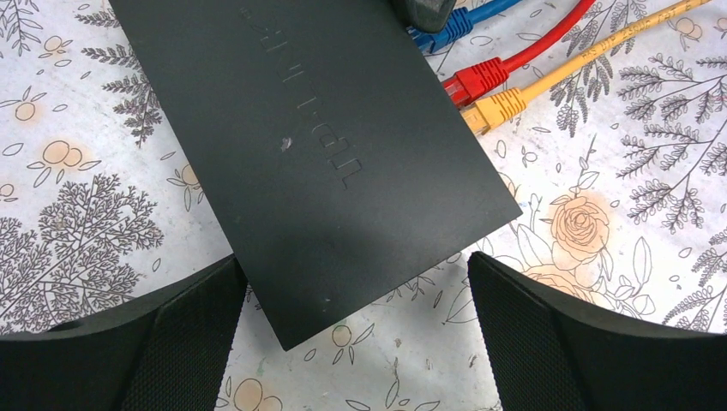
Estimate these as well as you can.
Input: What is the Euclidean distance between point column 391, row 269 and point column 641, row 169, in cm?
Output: Looks like 13 centimeters.
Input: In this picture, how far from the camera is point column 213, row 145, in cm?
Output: Depth: 14 centimeters.
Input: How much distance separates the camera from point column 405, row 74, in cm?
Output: Maybe 14 centimeters.
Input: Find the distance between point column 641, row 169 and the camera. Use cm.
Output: Close to 17 centimeters.
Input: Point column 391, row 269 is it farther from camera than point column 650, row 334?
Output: Yes.
